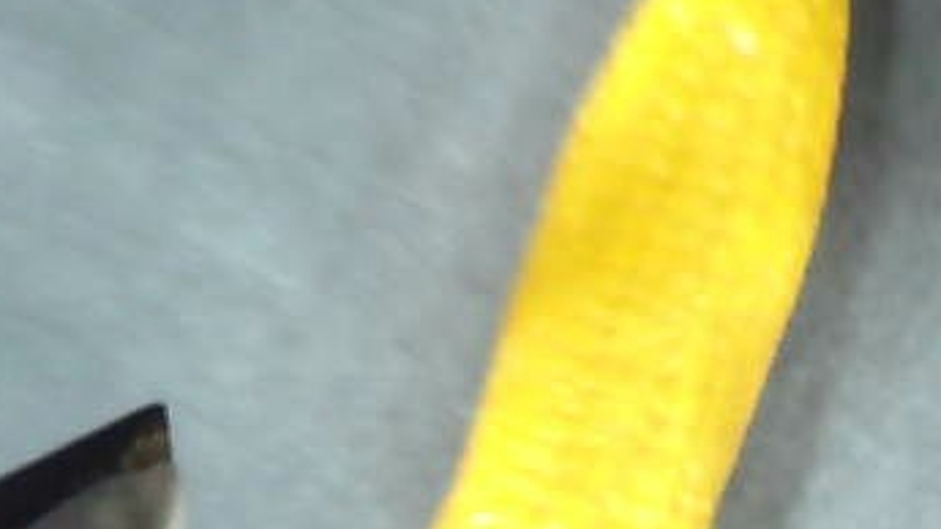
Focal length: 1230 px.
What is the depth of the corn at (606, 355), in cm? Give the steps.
Actual size ≈ 3.8 cm
Endpoints: (505, 323), (754, 403)
Size in the image = √((754 − 505)² + (403 − 323)²) = 262 px
Distance from the camera = focal length × actual size ÷ size in the image = 1230 × 3.8 ÷ 262 = 17.8 cm
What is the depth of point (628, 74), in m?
0.175
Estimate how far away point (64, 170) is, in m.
0.223
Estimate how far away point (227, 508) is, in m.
0.216
